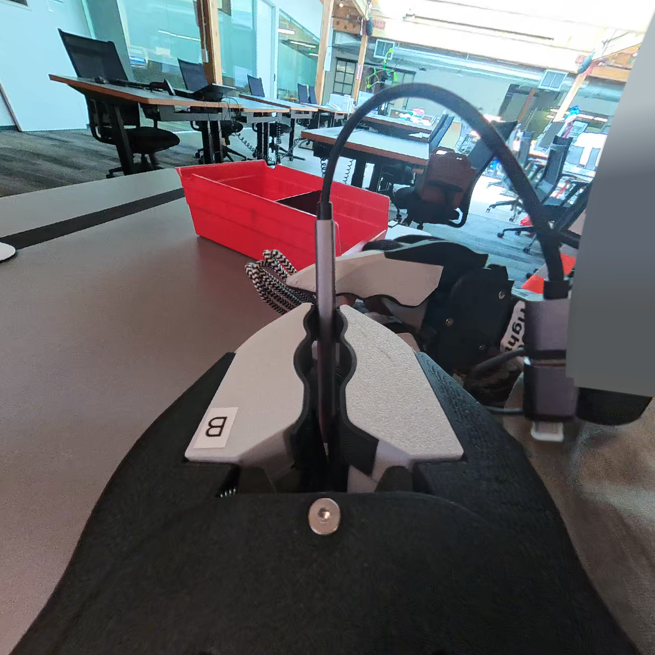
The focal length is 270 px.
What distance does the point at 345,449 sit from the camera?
0.075 meters

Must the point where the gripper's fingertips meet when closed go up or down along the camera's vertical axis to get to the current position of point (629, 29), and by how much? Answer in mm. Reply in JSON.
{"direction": "up", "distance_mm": 4383}

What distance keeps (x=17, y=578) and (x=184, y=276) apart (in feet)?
1.029

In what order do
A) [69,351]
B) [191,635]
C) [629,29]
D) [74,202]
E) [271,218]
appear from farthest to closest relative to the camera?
[629,29]
[74,202]
[271,218]
[69,351]
[191,635]

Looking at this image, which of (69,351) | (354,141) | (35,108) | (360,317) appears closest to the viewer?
(360,317)

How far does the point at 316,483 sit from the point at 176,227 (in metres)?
0.499

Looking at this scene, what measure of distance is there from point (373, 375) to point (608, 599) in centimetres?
17.3

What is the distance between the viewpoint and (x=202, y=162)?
11.999 ft

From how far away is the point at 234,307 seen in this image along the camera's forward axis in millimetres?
345

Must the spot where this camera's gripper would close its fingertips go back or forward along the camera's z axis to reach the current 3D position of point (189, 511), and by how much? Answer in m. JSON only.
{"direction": "back", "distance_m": 0.093}

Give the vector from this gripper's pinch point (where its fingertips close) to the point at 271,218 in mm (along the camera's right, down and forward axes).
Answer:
(-77, -142, 237)

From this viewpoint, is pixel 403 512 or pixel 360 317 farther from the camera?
pixel 360 317

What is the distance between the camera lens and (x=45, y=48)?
3.437 metres

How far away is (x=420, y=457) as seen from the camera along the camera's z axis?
0.063 m

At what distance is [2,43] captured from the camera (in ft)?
10.135

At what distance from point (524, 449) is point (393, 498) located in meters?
0.213

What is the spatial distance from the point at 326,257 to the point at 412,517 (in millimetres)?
93

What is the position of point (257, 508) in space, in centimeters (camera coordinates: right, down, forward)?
(-1.3, 3.3, 5.1)

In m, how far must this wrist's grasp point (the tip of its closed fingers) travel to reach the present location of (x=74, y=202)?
0.633

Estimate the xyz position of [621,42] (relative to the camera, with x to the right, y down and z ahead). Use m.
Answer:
(4.697, -4.560, 4.397)

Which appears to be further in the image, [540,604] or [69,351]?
[69,351]

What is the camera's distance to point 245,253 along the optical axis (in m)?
0.451

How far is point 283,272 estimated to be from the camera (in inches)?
6.32

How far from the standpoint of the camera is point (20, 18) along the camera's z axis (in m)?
3.169

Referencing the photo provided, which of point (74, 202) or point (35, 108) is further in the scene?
point (35, 108)

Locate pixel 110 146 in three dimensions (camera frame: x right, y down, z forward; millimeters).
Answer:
(-2788, -2319, 3529)

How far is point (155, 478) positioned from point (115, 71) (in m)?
3.552
